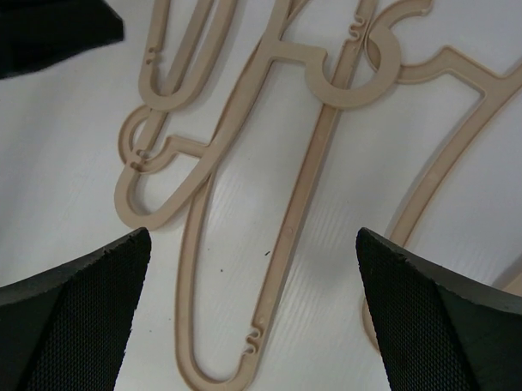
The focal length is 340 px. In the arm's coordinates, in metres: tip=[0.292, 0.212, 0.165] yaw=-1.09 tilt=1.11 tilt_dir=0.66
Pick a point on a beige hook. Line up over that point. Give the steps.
Beige hook: pixel (497, 88)
Spot straight below the gripper: (311, 246)
Gap right in the picture: about 0.150 m
Gap up in the picture: about 0.118 m
Picture right, in the arm's axes = (cos(yaw), sin(yaw)) = (cos(-1.09), sin(-1.09)) = (0.462, -0.887)
Picture up, in the arm's axes = (-sin(yaw), cos(yaw)) = (0.887, 0.462)
Move = gap right * picture right + gap up * picture up = 0.150 * (0.462, -0.887) + 0.118 * (0.887, 0.462) = (0.174, -0.079) m
Goal = tip + move = (0.292, 0.212) + (0.174, -0.079) = (0.466, 0.133) m
Distance to move = sqrt(0.174^2 + (-0.079)^2) = 0.191 m
Lined up to begin with (within 0.02 m)? 0.191 >= 0.02, so no
